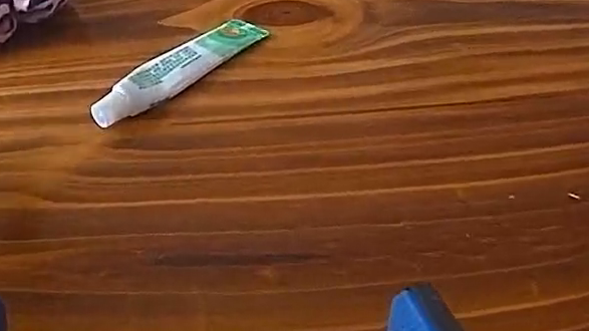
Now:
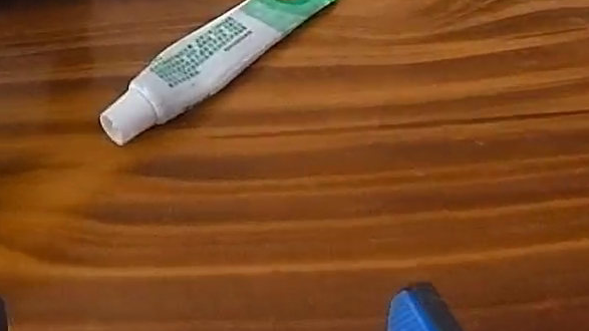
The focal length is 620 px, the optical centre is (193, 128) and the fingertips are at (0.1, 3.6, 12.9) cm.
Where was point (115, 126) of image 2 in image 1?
[101, 115]
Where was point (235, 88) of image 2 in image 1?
[190, 93]
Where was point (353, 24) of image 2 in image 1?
[278, 52]
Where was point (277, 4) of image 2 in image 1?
[222, 38]
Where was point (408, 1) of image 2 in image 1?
[322, 36]
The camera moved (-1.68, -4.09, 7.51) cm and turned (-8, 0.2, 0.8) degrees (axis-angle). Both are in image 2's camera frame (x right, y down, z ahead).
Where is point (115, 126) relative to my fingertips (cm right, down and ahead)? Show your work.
In image 1: (101, 115)
Lens distortion: small
Corrected for the turn = (101, 115) rotated by (8, -0.2, -0.8) degrees = (97, 29)
Shift in y = 29 - 126 = -97 px
Pixels from centre = 29 - 128 = -99 px
Depth = (focal length * move down - pixels from centre * move ahead) / shift = (620 * (-4.09) - (-99) * 7.51) / (-97) = (-2535.8 - (-743.49)) / (-97) = -1792.31 / (-97) = 18.5 cm
Right of the camera = (x - centre x) * depth / focal length = (115 - 193) * 18.5 / 620 = -2.3 cm
Down from the camera = (y - centre y) * depth / focal length = (126 - 128) * 18.5 / 620 = -0.1 cm
From the fingertips = (right, down, depth) - fingertips = (-2.3, -0.1, 18.5) - (0.1, 3.6, 12.9) = (-2.4, -3.7, 5.6) cm
Between the fingers? no
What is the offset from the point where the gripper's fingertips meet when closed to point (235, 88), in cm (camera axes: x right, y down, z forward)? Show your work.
In image 1: (190, 93)
Lens distortion: small
Corrected for the turn = (190, 93) rotated by (8, -0.2, -0.8) degrees = (187, 5)
Shift in y = 5 - 88 = -83 px
Pixels from centre = 5 - 128 = -123 px
Depth = (focal length * move down - pixels from centre * move ahead) / shift = (620 * (-4.09) - (-123) * 7.51) / (-83) = (-2535.8 - (-923.73)) / (-83) = -1612.07 / (-83) = 19.4 cm
Right of the camera = (x - centre x) * depth / focal length = (235 - 193) * 19.4 / 620 = 1.3 cm
Down from the camera = (y - centre y) * depth / focal length = (88 - 128) * 19.4 / 620 = -1.3 cm
From the fingertips = (right, down, depth) - fingertips = (1.3, -1.3, 19.4) - (0.1, 3.6, 12.9) = (1.2, -4.9, 6.5) cm
Between the fingers? no
